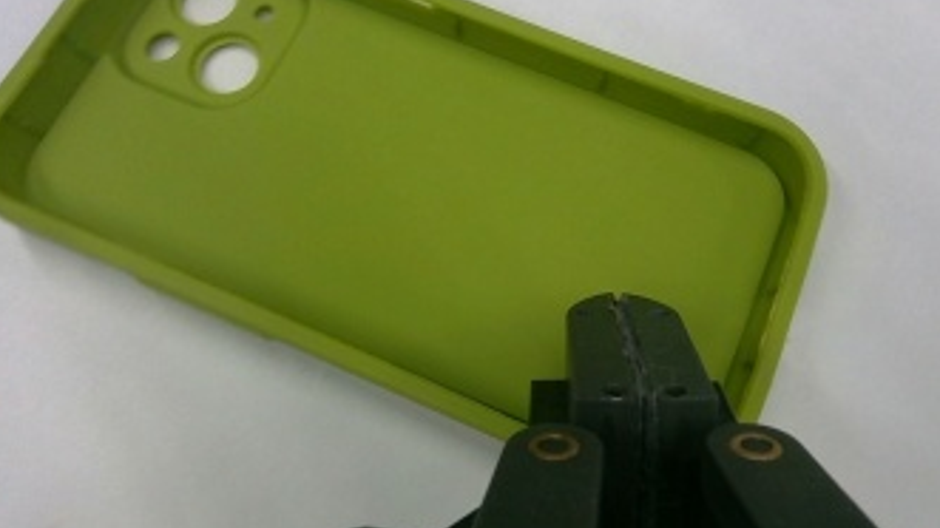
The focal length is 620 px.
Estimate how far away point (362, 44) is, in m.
0.136
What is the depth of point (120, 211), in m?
0.125
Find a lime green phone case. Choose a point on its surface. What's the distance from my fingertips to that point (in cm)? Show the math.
Where the fingertips would meet: at (612, 344), depth ≈ 11.2 cm
Lime green phone case: at (450, 174), depth ≈ 12.9 cm
Ahead = object depth − fingertip depth = 12.9 − 11.2 = 1.7 cm
Right of the fingertips ≈ -3.3 cm
Down from the fingertips ≈ -3.4 cm
Distance = √(ahead² + right² + down²) = √(1.7² + (-3.3)² + (-3.4)²) = 5.0 cm
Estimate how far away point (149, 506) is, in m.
0.111
